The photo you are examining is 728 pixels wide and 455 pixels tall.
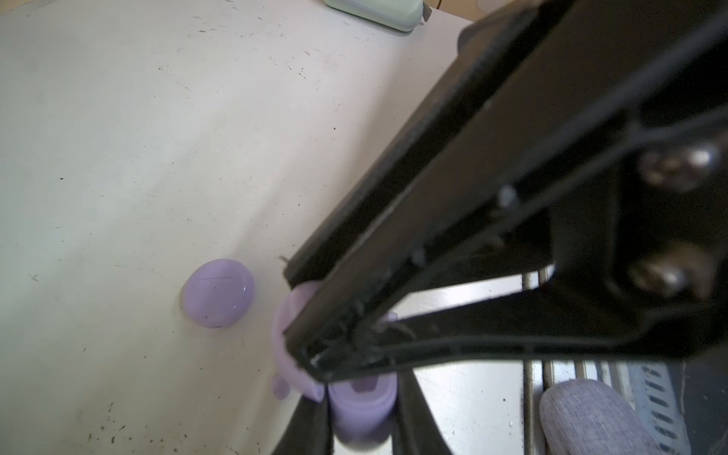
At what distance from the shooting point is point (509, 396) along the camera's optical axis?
0.205m

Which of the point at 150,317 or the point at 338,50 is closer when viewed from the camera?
the point at 150,317

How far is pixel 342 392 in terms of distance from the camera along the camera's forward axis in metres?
0.070

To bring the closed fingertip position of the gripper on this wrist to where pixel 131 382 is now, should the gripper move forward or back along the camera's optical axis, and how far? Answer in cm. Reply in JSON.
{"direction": "forward", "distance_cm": 8.0}

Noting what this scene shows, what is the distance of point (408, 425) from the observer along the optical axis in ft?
0.214

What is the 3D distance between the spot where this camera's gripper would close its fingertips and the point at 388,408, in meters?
0.026

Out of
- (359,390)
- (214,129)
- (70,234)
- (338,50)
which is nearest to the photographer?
(359,390)

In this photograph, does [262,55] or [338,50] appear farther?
[338,50]

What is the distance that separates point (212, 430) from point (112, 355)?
88 mm

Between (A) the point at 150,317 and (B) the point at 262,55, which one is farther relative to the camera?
(B) the point at 262,55

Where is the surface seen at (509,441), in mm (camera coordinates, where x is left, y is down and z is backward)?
(-109, 151, -190)

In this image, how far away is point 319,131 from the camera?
1.025 ft

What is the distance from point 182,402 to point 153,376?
2.8cm

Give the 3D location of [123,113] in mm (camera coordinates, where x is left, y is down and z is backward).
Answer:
(268, -117, -283)

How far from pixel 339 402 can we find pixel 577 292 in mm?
63

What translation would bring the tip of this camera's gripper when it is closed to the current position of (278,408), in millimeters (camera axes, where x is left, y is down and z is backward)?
(59, 69, -85)

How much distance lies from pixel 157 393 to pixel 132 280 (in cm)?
8.6

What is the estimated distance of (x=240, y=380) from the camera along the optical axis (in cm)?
18.4

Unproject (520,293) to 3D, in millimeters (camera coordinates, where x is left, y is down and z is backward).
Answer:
(-37, 15, -60)

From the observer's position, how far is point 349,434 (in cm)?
7.0

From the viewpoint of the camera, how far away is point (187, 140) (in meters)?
0.277

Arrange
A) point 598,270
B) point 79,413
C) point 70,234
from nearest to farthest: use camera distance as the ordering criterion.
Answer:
point 598,270
point 79,413
point 70,234

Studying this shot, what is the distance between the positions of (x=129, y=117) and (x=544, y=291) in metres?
0.396

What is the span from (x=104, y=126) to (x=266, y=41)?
23.7 centimetres

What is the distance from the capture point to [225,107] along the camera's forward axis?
0.309 metres

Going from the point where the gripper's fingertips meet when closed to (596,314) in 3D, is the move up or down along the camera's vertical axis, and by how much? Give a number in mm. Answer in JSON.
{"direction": "up", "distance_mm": 34}

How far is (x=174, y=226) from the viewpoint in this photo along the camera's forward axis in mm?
230
